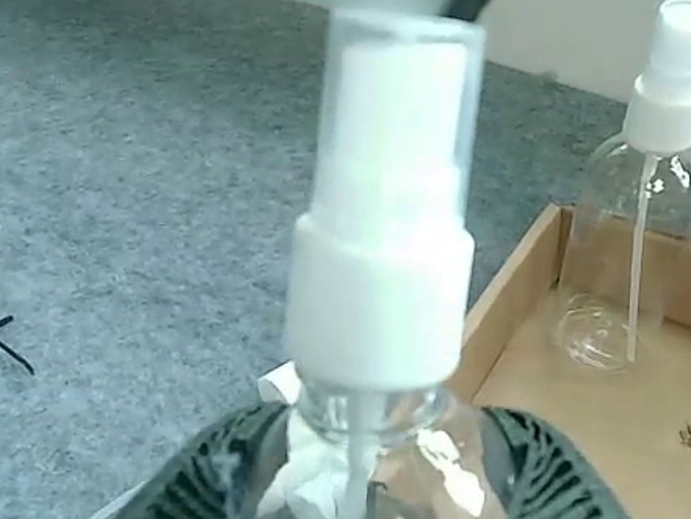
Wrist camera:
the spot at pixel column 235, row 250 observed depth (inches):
13.5
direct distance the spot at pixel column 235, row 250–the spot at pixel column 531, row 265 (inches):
5.6
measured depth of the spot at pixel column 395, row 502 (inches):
3.7
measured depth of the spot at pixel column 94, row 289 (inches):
12.8
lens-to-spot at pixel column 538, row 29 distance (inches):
18.0
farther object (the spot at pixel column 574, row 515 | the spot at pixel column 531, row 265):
spot at pixel column 531, row 265
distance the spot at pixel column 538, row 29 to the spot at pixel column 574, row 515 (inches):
16.6
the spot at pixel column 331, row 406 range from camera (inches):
3.4
